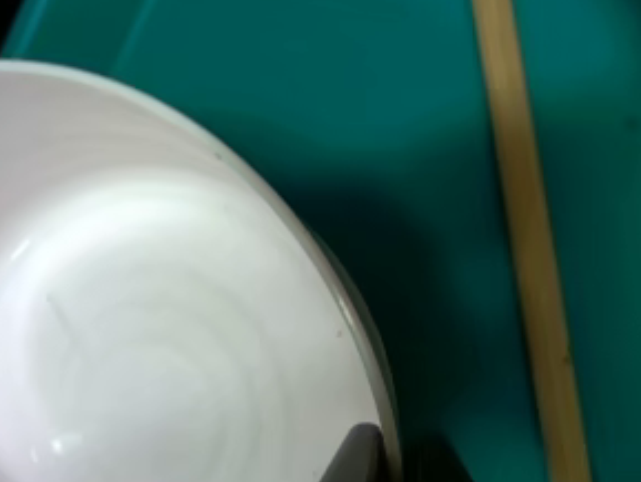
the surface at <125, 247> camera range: 0.138 m
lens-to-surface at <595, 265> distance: 0.124 m
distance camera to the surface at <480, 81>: 0.132 m
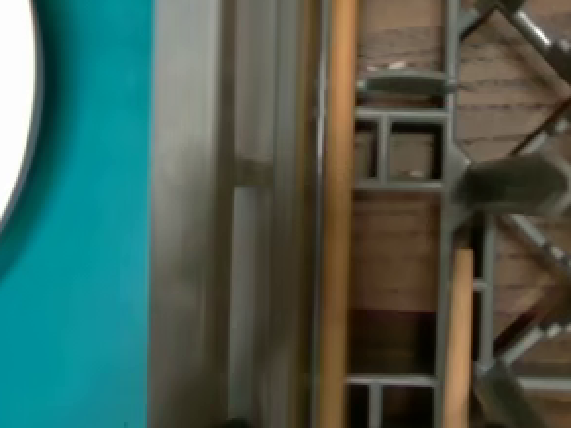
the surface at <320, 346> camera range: 0.159 m
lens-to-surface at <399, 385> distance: 0.173 m
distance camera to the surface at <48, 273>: 0.197 m
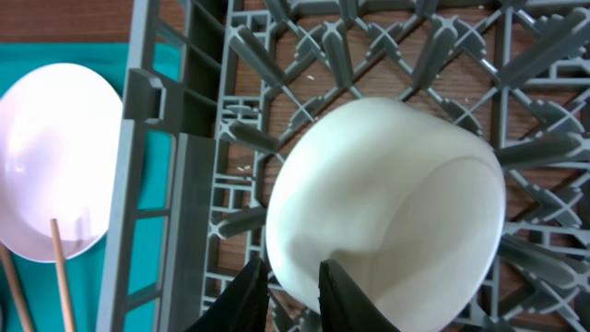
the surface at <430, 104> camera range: 0.208 m
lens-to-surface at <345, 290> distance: 0.070 m
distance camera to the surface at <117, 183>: 0.160 m
